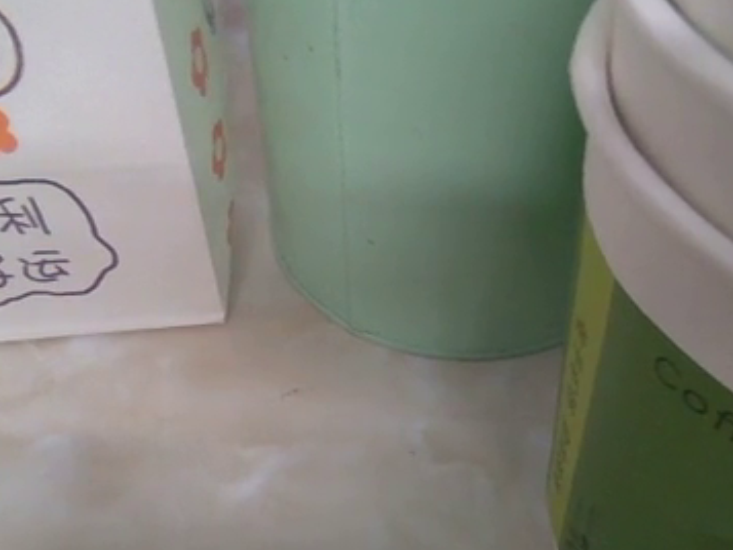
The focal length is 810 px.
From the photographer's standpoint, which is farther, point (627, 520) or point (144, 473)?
point (144, 473)

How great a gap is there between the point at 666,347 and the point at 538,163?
2.75 inches

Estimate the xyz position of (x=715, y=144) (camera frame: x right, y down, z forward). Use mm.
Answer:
(31, -11, 73)

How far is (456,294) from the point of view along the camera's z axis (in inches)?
7.15

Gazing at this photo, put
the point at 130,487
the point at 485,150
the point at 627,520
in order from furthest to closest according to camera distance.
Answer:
the point at 130,487, the point at 485,150, the point at 627,520

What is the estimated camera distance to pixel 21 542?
16.7 cm

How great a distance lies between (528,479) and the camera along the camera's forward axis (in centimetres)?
17.6

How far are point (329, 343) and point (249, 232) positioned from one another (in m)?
0.045

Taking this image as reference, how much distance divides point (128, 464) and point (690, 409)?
128 millimetres

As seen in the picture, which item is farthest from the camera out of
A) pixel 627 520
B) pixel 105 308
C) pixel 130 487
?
pixel 105 308

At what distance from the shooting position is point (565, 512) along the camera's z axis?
14.3cm

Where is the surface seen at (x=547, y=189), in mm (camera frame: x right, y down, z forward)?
(35, -17, 160)

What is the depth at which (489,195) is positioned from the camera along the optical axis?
0.160m

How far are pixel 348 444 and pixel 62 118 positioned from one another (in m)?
0.092

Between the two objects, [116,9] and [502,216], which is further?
[502,216]

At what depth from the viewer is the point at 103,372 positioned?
196 mm

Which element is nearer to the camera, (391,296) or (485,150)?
(485,150)

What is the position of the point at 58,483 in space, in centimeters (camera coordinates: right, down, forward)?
(-6.9, 4.7, 17.6)

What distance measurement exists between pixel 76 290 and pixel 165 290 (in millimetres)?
21

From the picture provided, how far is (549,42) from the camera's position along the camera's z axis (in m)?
0.134

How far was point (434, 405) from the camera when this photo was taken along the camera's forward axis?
189mm

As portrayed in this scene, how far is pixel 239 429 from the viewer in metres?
0.185

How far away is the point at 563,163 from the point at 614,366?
0.062 m
